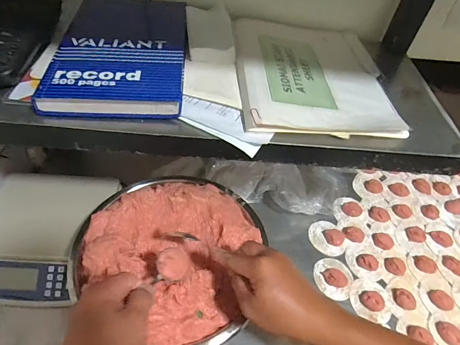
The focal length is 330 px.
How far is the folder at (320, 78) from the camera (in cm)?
51.9
